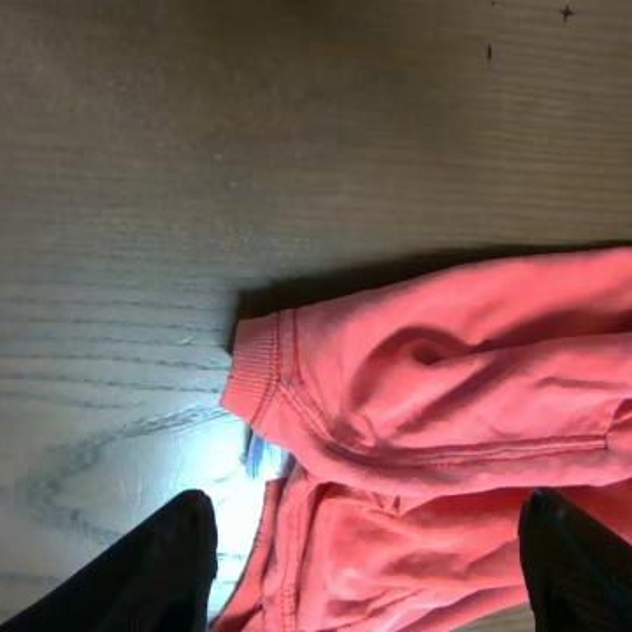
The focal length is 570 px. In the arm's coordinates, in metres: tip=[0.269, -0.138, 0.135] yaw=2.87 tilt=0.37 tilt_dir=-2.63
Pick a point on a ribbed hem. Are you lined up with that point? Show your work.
Ribbed hem: pixel (264, 359)
Where the gripper would land: (280, 343)
Error right in the picture ≈ -0.006 m
Error up in the picture ≈ -0.006 m
Picture right, in the arm's axes = (cos(yaw), sin(yaw)) = (cos(2.87), sin(2.87)) = (-0.963, 0.268)
Picture up, in the arm's axes = (-sin(yaw), cos(yaw)) = (-0.268, -0.963)
Move = error right × picture right + error up × picture up = -0.006 × (-0.963, 0.268) + (-0.006) × (-0.268, -0.963) = (0.007, 0.004) m
New position = tip + move = (0.269, -0.138) + (0.007, 0.004) = (0.276, -0.134) m
Distance to move = √(0.007² + 0.004²) = 0.008 m
Lined up (within 0.02 m)? 0.008 < 0.02, so yes
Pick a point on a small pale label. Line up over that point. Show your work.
Small pale label: pixel (257, 459)
Where the gripper would land: (280, 343)
Error right in the picture ≈ -0.008 m
Error up in the picture ≈ -0.055 m
Picture right, in the arm's axes = (cos(yaw), sin(yaw)) = (cos(2.87), sin(2.87)) = (-0.963, 0.268)
Picture up, in the arm's axes = (-sin(yaw), cos(yaw)) = (-0.268, -0.963)
Move = error right × picture right + error up × picture up = -0.008 × (-0.963, 0.268) + (-0.055) × (-0.268, -0.963) = (0.022, 0.051) m
New position = tip + move = (0.269, -0.138) + (0.022, 0.051) = (0.291, -0.087) m
Distance to move = √(0.022² + 0.051²) = 0.056 m
Lined up to begin with (within 0.02 m)? 0.056 ≥ 0.02, so no
